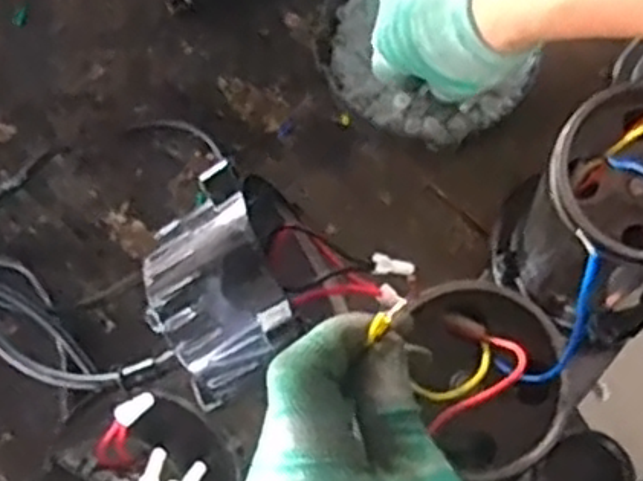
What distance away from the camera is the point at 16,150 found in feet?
2.080

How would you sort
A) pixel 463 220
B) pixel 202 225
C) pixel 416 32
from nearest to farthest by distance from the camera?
pixel 202 225 < pixel 416 32 < pixel 463 220

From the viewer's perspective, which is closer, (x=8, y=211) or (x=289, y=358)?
(x=289, y=358)

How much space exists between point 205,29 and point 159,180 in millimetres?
115

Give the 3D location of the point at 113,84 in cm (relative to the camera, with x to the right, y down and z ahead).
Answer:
(-14.7, -11.0, 64.5)

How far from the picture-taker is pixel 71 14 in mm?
661

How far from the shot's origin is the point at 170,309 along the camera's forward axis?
1.255ft

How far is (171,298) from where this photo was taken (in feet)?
1.251

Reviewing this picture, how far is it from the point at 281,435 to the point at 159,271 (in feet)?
0.345

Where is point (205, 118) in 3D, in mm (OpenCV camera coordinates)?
(-82, -86, 639)

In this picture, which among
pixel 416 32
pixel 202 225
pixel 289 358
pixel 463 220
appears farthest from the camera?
pixel 463 220

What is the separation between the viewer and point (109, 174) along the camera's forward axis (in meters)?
0.633

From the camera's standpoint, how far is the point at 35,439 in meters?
0.582

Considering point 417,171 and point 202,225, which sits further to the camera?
point 417,171

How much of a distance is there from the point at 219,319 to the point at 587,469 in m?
0.265

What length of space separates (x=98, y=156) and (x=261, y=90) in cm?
12.3

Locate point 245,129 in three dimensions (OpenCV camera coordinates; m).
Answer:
(-0.053, -0.078, 0.634)

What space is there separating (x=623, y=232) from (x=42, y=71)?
42.6 centimetres

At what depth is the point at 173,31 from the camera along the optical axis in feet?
2.135

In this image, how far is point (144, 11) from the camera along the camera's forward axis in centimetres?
65.4

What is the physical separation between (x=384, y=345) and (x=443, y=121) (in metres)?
0.277

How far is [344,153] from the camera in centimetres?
62.5

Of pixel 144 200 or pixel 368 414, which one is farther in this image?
pixel 144 200
